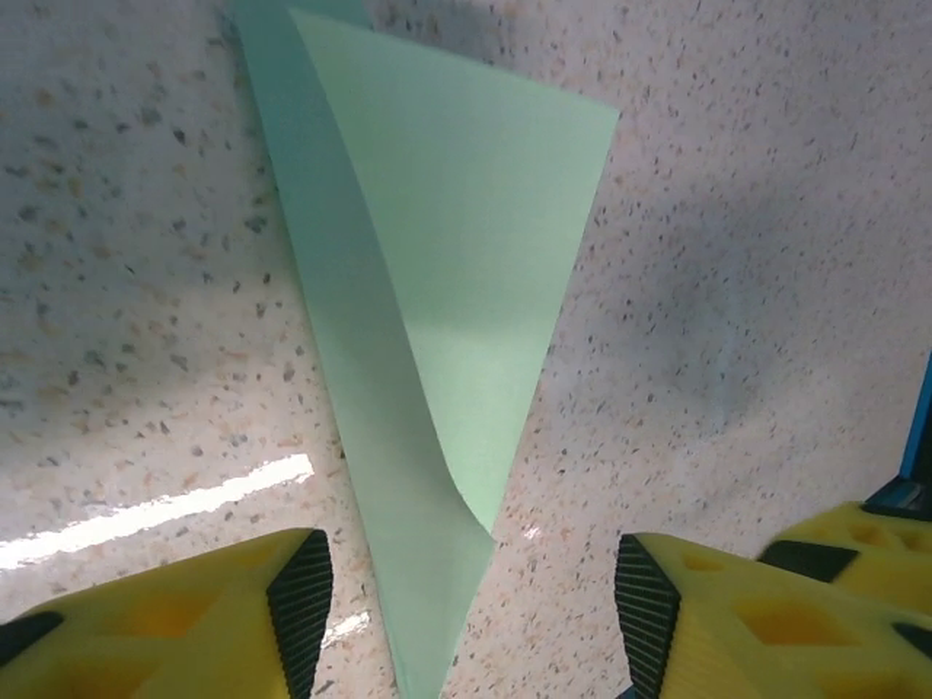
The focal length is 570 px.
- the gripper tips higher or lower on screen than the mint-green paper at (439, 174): Lower.
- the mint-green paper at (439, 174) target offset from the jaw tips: Left: 0.008 m, up: 0.050 m, forward: 0.061 m.
